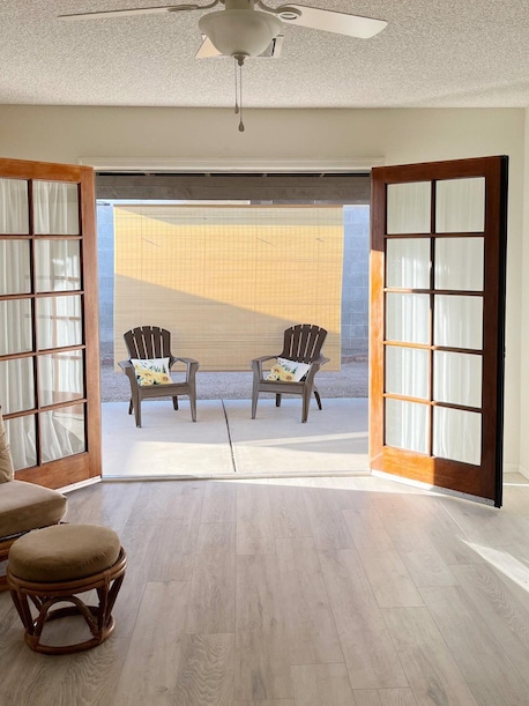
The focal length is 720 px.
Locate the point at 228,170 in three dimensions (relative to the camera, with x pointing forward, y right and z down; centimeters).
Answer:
(488, -25, -125)

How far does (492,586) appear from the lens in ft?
10.8

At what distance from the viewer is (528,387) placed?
15.9ft

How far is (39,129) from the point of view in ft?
15.6

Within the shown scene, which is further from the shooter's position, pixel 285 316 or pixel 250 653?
pixel 285 316

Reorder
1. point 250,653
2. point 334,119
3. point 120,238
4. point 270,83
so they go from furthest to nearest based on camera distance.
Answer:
point 120,238, point 334,119, point 270,83, point 250,653

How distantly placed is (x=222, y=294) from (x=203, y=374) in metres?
1.35

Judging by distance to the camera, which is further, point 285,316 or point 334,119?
point 285,316

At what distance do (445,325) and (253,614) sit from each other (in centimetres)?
223

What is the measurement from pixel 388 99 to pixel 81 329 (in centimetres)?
249

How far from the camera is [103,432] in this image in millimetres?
6614

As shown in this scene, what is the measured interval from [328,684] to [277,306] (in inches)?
231

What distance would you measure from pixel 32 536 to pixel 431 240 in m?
2.86

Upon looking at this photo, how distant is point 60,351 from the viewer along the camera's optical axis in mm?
4653

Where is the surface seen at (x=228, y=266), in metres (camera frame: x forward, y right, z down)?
(8.17, -0.41, -0.98)

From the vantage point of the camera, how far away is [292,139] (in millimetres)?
4853

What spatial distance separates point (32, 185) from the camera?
14.4ft

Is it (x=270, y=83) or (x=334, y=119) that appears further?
(x=334, y=119)

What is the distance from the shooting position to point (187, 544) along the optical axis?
12.6ft

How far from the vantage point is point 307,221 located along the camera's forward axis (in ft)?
26.8

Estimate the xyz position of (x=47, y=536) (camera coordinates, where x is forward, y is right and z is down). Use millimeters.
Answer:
(2990, -862, 728)

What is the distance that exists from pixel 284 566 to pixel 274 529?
48 cm

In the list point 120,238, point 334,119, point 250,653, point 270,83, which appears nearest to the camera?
point 250,653
